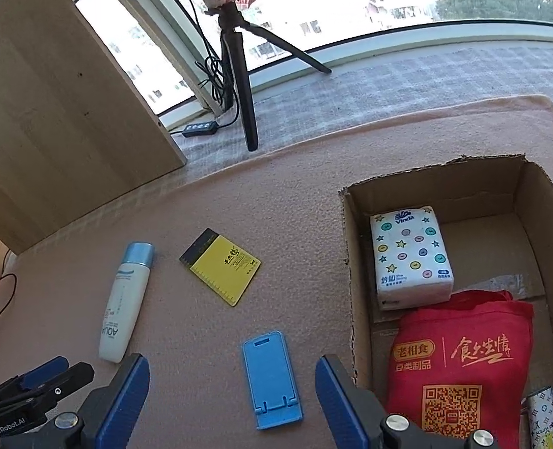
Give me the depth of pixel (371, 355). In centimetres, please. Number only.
20.6

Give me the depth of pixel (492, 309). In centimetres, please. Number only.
15.8

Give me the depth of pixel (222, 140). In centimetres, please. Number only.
44.6

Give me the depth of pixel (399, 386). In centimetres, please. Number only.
15.8

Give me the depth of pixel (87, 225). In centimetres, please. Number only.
48.5

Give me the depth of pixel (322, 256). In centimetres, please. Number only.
27.6

